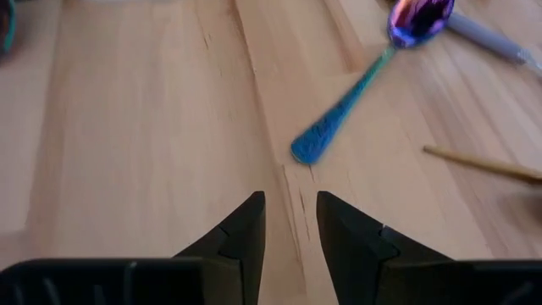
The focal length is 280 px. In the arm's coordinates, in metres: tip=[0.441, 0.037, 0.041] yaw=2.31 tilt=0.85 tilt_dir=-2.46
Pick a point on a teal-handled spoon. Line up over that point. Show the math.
Teal-handled spoon: at (356, 93)
Going straight down, the gripper lands at: (282, 229)
Gap right in the image ≈ 0.055 m
Gap up in the image ≈ 0.099 m
Image right, in the arm's axes = (cos(yaw), sin(yaw)) = (cos(2.31), sin(2.31)) = (-0.674, 0.739)
Image up, in the arm's axes = (-sin(yaw), cos(yaw)) = (-0.739, -0.674)
Move = gap right × image right + gap up × image up = 0.055 × (-0.674, 0.739) + 0.099 × (-0.739, -0.674) = (-0.110, -0.026) m
Goal = tip + move = (0.441, 0.037) + (-0.110, -0.026) = (0.331, 0.011) m
Distance to move = √((-0.110)² + (-0.026)²) = 0.113 m
Lined up before moving (within 0.02 m)? 0.113 ≥ 0.02, so no
